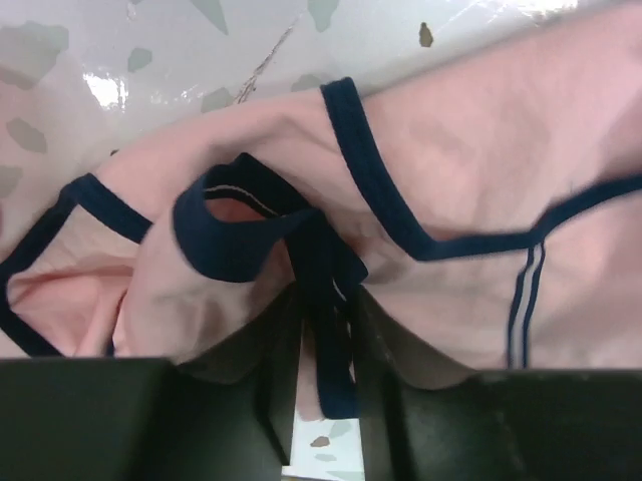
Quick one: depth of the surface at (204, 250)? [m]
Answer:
0.107 meters.
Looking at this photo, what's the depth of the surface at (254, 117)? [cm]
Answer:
10.6 centimeters.
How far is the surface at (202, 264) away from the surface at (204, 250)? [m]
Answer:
0.005 meters.
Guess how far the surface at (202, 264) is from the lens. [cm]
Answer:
10.9 centimeters.
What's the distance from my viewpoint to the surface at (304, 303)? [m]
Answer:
0.137 meters.
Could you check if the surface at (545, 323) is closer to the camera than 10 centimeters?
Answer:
Nope.
